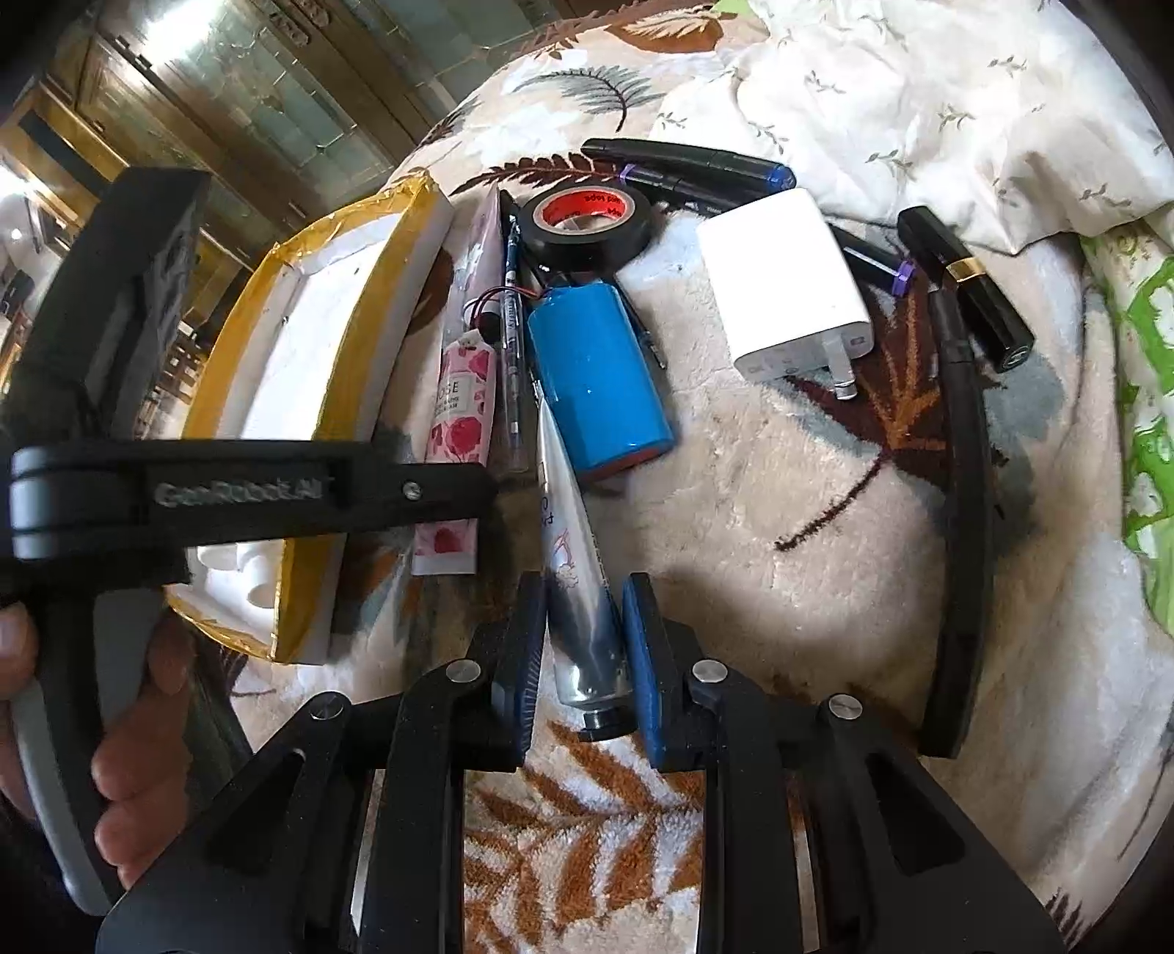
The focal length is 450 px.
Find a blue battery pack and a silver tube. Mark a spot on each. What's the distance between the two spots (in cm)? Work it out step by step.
Blue battery pack: at (596, 382), depth ≈ 14.4 cm
Silver tube: at (593, 684), depth ≈ 10.6 cm
Gap across the image ≈ 8.3 cm
Depth gap = 14.4 - 10.6 = 3.8 cm
Straight-line distance = √(gap across the image² + depth gap²) = √(8.3² + 3.8²) = 9.1 cm
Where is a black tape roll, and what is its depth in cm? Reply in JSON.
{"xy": [609, 213], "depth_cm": 19.1}
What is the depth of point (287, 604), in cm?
15.8
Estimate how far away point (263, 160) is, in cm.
115.3
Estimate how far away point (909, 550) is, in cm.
10.3
